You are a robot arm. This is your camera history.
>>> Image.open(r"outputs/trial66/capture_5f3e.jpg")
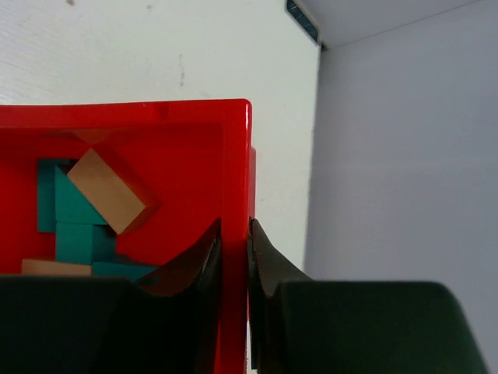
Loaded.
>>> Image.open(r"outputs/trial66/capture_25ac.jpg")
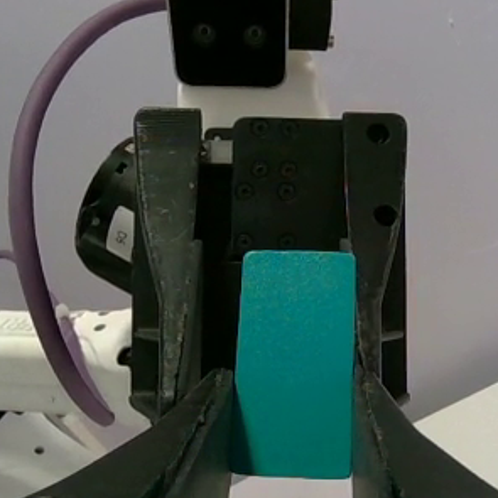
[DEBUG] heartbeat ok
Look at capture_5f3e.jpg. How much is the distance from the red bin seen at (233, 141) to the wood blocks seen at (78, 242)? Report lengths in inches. 4.9
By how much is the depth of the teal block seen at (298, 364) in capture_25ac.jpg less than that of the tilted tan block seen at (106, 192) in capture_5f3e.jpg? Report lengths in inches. 1.3
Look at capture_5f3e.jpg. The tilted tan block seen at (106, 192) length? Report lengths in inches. 1.9
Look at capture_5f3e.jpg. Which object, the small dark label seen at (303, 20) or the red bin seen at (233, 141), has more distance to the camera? small dark label
